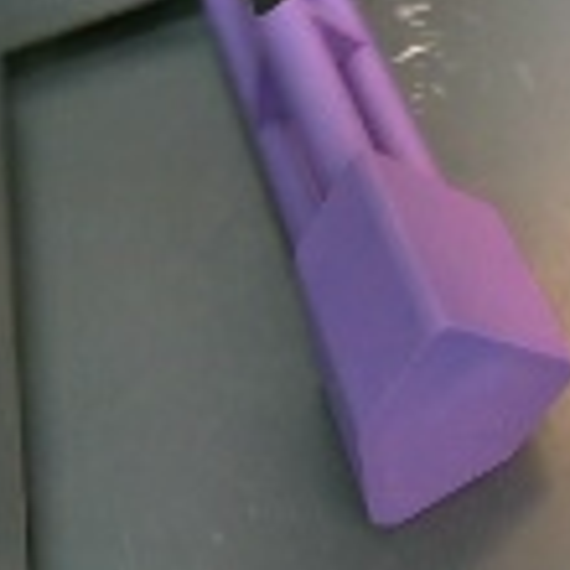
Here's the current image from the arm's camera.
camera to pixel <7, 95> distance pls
approx. 282 millimetres

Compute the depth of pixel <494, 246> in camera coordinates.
approx. 191 millimetres

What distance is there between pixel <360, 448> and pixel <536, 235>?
approx. 88 millimetres

